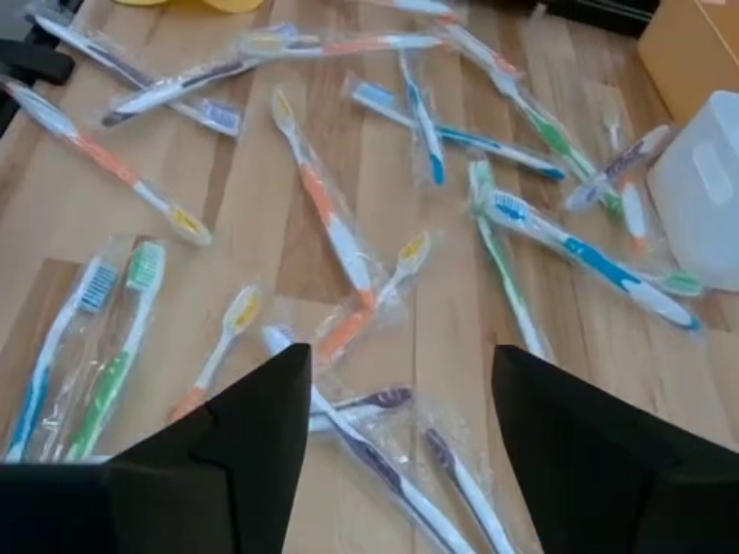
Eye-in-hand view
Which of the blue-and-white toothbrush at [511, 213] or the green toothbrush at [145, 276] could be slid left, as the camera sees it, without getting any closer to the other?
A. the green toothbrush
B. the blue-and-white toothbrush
A
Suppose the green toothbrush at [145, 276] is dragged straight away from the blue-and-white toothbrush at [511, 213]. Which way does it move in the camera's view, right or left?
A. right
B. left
B
